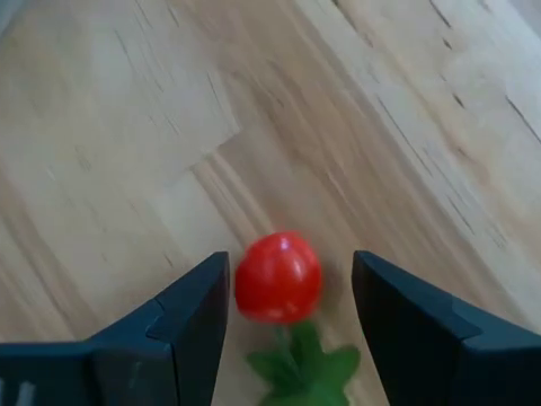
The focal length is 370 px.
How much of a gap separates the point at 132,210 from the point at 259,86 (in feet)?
0.19

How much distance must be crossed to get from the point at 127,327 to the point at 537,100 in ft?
0.45

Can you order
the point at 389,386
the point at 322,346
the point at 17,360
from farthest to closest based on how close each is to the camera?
the point at 322,346, the point at 389,386, the point at 17,360

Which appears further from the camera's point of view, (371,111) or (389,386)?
(371,111)

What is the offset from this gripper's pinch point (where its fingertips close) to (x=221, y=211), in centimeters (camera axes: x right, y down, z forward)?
(-2.3, -1.6, 0.9)

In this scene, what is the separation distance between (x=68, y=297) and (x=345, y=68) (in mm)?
118

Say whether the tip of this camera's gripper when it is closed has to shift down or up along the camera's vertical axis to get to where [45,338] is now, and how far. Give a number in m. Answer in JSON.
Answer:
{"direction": "down", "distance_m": 0.025}

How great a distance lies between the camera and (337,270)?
0.12 m

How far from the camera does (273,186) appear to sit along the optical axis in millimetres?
119

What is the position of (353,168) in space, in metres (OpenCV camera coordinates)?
(0.026, -0.011, 0.119)

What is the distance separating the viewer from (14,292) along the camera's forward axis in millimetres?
117

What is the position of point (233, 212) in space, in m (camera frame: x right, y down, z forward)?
(-0.012, 0.003, 0.118)

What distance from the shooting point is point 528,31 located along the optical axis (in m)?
0.12

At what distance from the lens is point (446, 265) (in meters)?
0.12

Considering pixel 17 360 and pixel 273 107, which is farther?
pixel 273 107

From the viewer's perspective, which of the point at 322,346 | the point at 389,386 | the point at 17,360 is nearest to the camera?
the point at 17,360

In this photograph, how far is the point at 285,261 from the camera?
0.343ft

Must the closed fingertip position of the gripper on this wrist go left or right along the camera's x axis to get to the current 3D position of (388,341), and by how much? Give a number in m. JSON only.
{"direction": "right", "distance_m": 0.019}

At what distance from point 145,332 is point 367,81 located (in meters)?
0.10

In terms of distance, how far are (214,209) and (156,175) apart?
0.074 ft

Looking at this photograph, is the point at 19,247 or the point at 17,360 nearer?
the point at 17,360

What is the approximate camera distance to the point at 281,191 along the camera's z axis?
11.8 cm

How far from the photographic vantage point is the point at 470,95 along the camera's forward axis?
0.394 feet

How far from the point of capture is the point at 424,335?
6.8 centimetres

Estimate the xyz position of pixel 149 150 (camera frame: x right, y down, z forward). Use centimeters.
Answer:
(-4.0, -1.7, 12.0)

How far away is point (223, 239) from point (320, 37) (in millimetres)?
74

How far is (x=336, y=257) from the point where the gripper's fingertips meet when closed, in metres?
0.01
